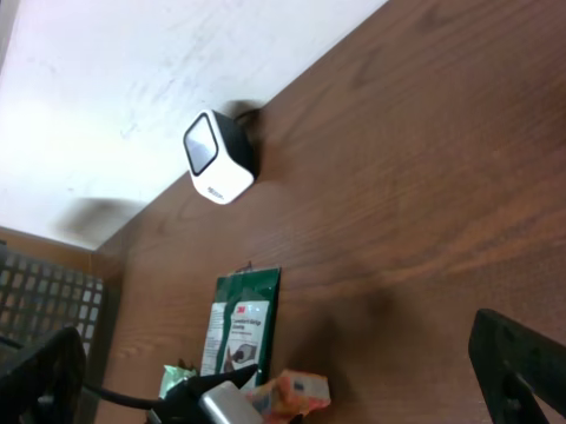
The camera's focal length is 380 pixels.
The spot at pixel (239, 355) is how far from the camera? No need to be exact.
0.43 metres
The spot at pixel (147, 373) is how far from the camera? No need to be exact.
0.62 metres
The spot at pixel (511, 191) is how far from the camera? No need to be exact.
0.29 metres
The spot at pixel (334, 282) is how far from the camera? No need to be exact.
0.39 metres
